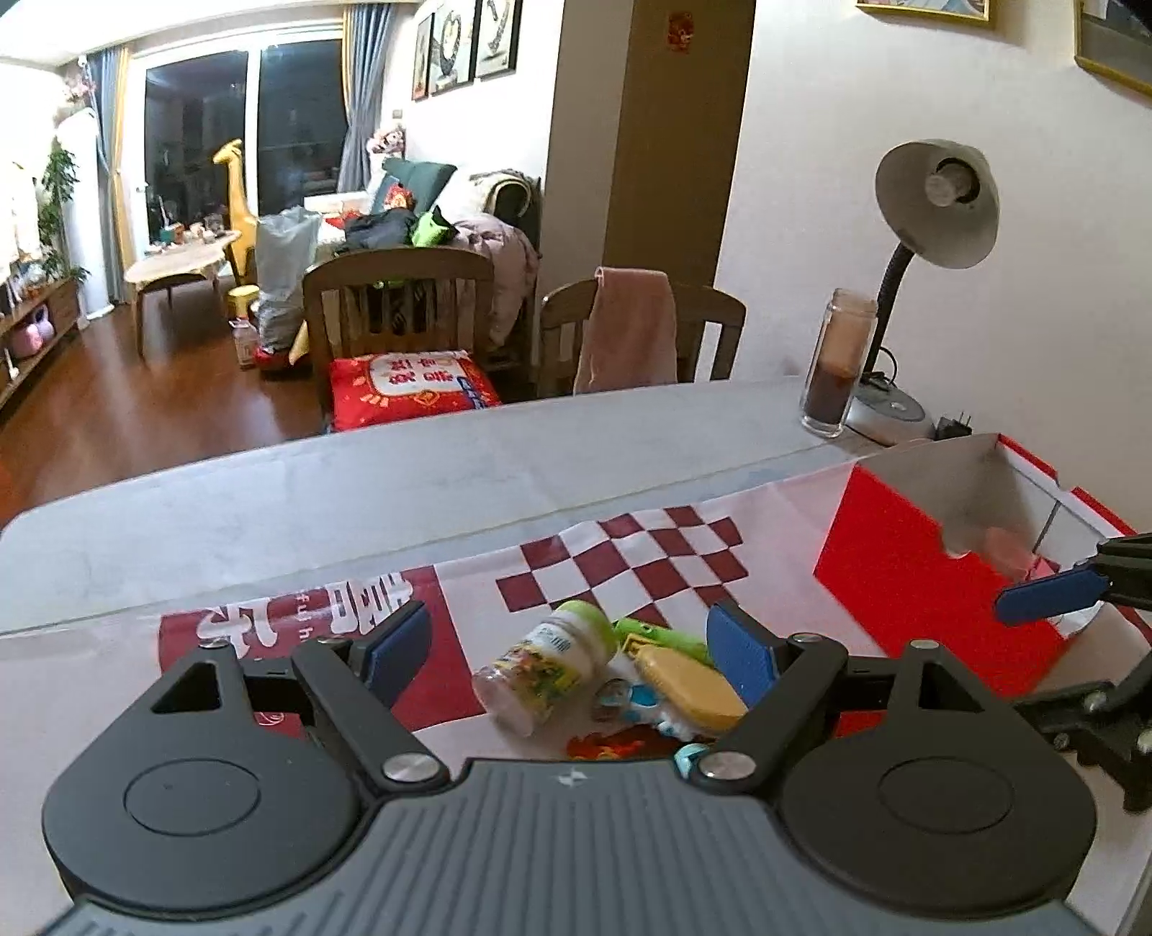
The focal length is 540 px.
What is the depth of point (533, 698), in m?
0.26
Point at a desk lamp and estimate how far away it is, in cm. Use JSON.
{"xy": [937, 196], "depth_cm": 40.5}
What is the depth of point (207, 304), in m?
2.93
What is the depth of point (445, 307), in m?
1.69
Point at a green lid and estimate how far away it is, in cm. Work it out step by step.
Pixel: (597, 622)
Edges: (568, 600), (618, 647)
Size in the image = sqrt((618 - 568)^2 + (647 - 600)^2) = 69 px
Real size: about 4.0 cm
Depth = focal length * real size / size in the image = 540 * 4.0 / 69 = 31.3 cm
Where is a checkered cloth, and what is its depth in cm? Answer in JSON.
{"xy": [657, 567], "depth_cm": 38.7}
